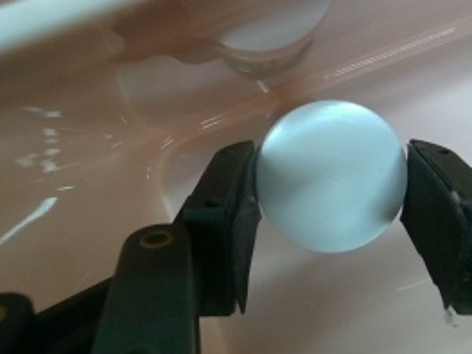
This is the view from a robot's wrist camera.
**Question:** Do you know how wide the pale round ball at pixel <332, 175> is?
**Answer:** 3.7 centimeters.

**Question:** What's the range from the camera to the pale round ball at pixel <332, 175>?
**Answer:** 9.6 centimeters.

